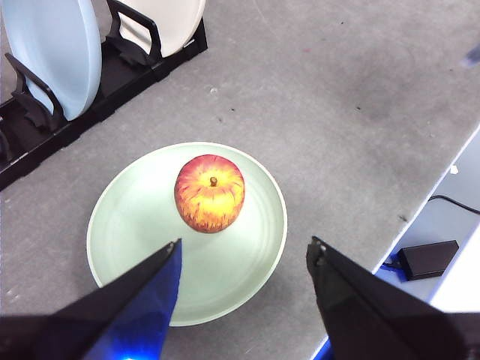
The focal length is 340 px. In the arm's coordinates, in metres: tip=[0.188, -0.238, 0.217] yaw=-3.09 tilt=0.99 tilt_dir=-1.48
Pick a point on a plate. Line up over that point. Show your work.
Plate: at (227, 264)
Going straight down, the gripper lands at: (258, 350)
Gap right in the image ≈ -0.028 m
Gap up in the image ≈ 0.076 m
Image right, in the arm's axes = (cos(yaw), sin(yaw)) = (cos(-3.09), sin(-3.09)) = (-0.999, -0.052)
Image up, in the arm's axes = (-sin(yaw), cos(yaw)) = (0.052, -0.999)
Move = gap right * image right + gap up * image up = -0.028 * (-0.999, -0.052) + 0.076 * (0.052, -0.999) = (0.032, -0.074) m
New position = tip + move = (0.188, -0.238) + (0.032, -0.074) = (0.220, -0.312) m
Distance to move = sqrt(0.032^2 + (-0.074)^2) = 0.081 m
Lined up to begin with (within 0.02 m)? 0.081 >= 0.02, so no
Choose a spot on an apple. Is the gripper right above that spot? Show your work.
Apple: at (211, 184)
Going straight down, the gripper lands at: (258, 350)
Gap right in the image ≈ -0.039 m
Gap up in the image ≈ 0.129 m
Image right, in the arm's axes = (cos(yaw), sin(yaw)) = (cos(-3.09), sin(-3.09)) = (-0.999, -0.052)
Image up, in the arm's axes = (-sin(yaw), cos(yaw)) = (0.052, -0.999)
Move = gap right * image right + gap up * image up = -0.039 * (-0.999, -0.052) + 0.129 * (0.052, -0.999) = (0.046, -0.127) m
New position = tip + move = (0.188, -0.238) + (0.046, -0.127) = (0.234, -0.365) m
Distance to move = sqrt(0.046^2 + (-0.127)^2) = 0.135 m
Lined up (within 0.02 m)? 0.135 >= 0.02, so no
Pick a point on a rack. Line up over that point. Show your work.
Rack: at (34, 133)
Going straight down, the gripper lands at: (258, 350)
Gap right in the image ≈ -0.280 m
Gap up in the image ≈ 0.249 m
Image right, in the arm's axes = (cos(yaw), sin(yaw)) = (cos(-3.09), sin(-3.09)) = (-0.999, -0.052)
Image up, in the arm's axes = (-sin(yaw), cos(yaw)) = (0.052, -0.999)
Move = gap right * image right + gap up * image up = -0.280 * (-0.999, -0.052) + 0.249 * (0.052, -0.999) = (0.293, -0.234) m
New position = tip + move = (0.188, -0.238) + (0.293, -0.234) = (0.481, -0.472) m
Distance to move = sqrt(0.293^2 + (-0.234)^2) = 0.375 m
Lined up to begin with (within 0.02 m)? 0.375 >= 0.02, so no
